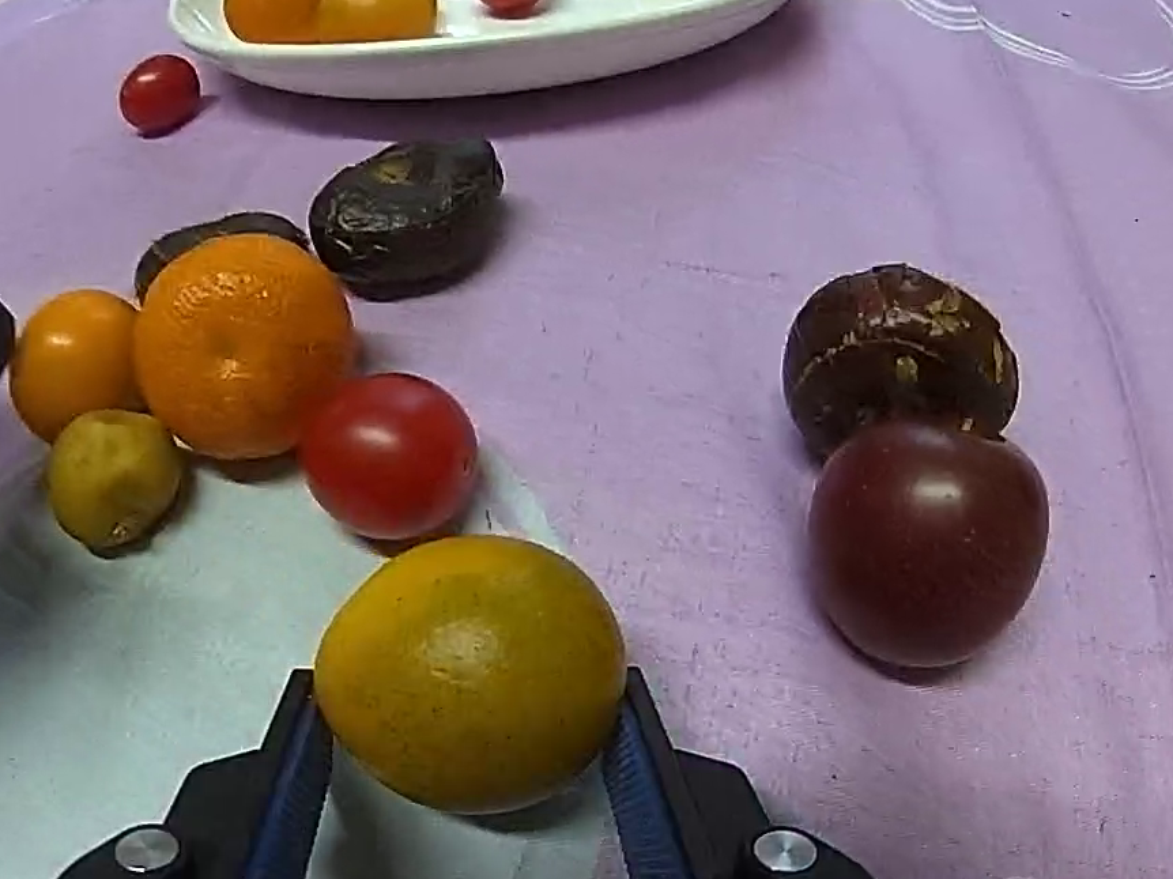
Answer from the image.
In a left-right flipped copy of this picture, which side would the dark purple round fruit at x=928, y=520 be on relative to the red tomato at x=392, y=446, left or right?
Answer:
left
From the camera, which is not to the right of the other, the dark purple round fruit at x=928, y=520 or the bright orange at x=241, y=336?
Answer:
the bright orange
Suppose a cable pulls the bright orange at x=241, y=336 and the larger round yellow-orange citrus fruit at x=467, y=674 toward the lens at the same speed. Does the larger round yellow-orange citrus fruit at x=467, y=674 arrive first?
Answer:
yes
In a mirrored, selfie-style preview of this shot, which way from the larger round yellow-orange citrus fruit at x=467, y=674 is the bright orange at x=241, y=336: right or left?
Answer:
right
